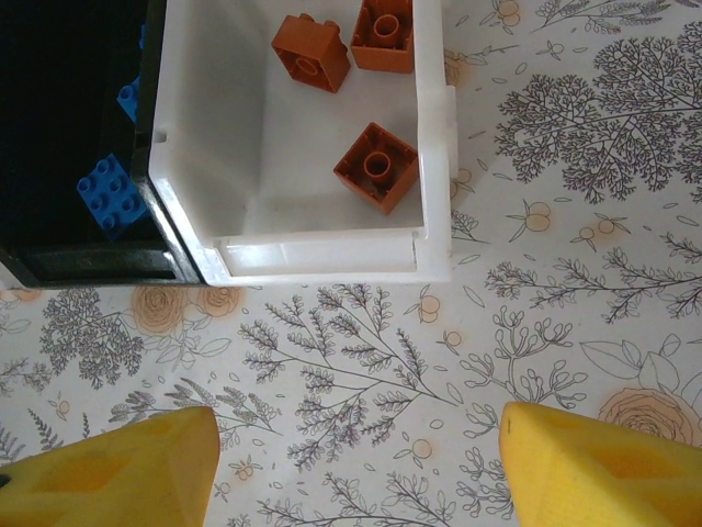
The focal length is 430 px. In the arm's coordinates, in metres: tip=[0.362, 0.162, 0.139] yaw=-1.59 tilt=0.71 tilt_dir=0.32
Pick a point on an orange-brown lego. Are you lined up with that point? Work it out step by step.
Orange-brown lego: pixel (310, 49)
Going straight down, the gripper lands at: (426, 388)
Offset right in the picture ≈ -0.045 m
Offset up in the picture ≈ 0.169 m
Picture right, in the arm's axes = (cos(yaw), sin(yaw)) = (cos(-1.59), sin(-1.59)) = (-0.019, -1.000)
Picture up, in the arm's axes = (-sin(yaw), cos(yaw)) = (1.000, -0.019)
Move = offset right × picture right + offset up × picture up = -0.045 × (-0.019, -1.000) + 0.169 × (1.000, -0.019) = (0.170, 0.042) m
Target = tip + move = (0.362, 0.162) + (0.170, 0.042) = (0.532, 0.204) m
Distance to move = √(0.170² + 0.042²) = 0.175 m
Lined up (within 0.02 m)? 0.175 ≥ 0.02, so no
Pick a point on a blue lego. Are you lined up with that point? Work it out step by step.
Blue lego: pixel (113, 200)
Going straight down, the gripper lands at: (426, 388)
Offset right in the picture ≈ -0.174 m
Offset up in the picture ≈ 0.108 m
Picture right, in the arm's axes = (cos(yaw), sin(yaw)) = (cos(-1.59), sin(-1.59)) = (-0.019, -1.000)
Picture up, in the arm's axes = (-sin(yaw), cos(yaw)) = (1.000, -0.019)
Move = offset right × picture right + offset up × picture up = -0.174 × (-0.019, -1.000) + 0.108 × (1.000, -0.019) = (0.111, 0.172) m
Target = tip + move = (0.362, 0.162) + (0.111, 0.172) = (0.473, 0.334) m
Distance to move = √(0.111² + 0.172²) = 0.205 m
Lined up (within 0.02 m)? 0.205 ≥ 0.02, so no
